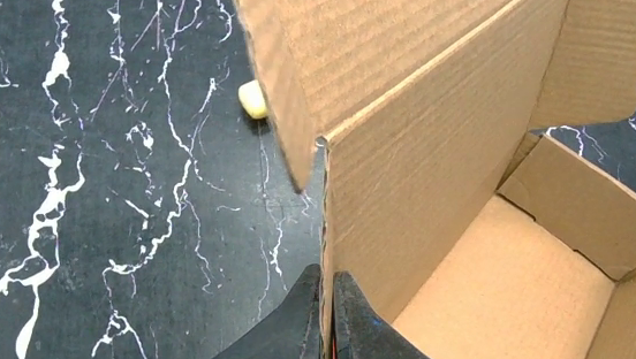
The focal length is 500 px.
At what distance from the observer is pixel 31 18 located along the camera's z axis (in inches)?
13.87

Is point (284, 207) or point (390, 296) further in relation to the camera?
point (284, 207)

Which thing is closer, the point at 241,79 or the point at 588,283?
the point at 588,283

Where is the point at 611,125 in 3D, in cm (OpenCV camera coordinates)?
(19.8, -3.6, 33.1)

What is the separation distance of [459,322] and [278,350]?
0.649 feet

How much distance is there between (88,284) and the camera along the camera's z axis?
0.884 feet

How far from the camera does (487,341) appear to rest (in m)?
0.253

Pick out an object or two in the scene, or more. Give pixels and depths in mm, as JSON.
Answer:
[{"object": "paper box", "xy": [504, 287], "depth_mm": 268}]

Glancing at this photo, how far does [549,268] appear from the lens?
275mm

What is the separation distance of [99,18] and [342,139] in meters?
0.303

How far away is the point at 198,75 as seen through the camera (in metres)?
0.336

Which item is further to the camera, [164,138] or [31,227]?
[164,138]

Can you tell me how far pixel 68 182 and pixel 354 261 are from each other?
8.40 inches

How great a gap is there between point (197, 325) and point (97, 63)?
18.8cm

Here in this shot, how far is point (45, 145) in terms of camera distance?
30.8 cm

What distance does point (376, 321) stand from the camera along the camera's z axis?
99 millimetres

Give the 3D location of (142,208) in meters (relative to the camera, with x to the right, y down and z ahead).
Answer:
(-0.101, 0.017, 0.291)

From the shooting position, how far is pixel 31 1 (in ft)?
1.179
